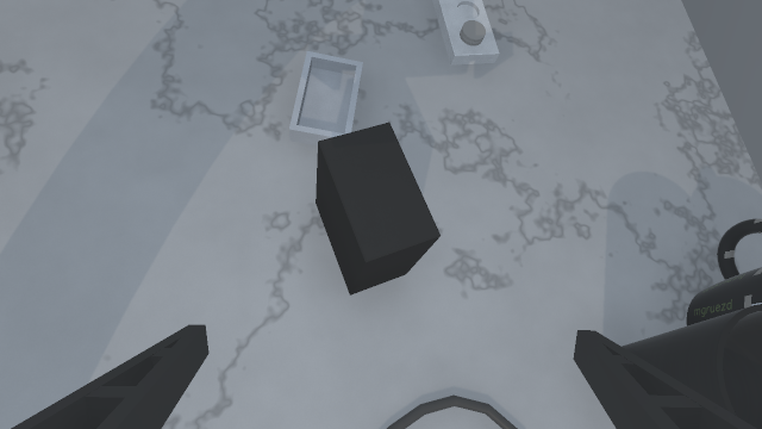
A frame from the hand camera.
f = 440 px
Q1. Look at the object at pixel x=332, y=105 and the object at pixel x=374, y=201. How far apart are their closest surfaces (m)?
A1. 0.03 m

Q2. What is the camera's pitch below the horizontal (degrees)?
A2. 68 degrees

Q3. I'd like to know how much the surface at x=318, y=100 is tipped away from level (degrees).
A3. 0 degrees

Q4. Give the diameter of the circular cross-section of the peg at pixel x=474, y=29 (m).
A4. 0.02 m

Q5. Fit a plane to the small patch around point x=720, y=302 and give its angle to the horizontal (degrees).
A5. 85 degrees

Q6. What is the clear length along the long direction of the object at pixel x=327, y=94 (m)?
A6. 0.06 m

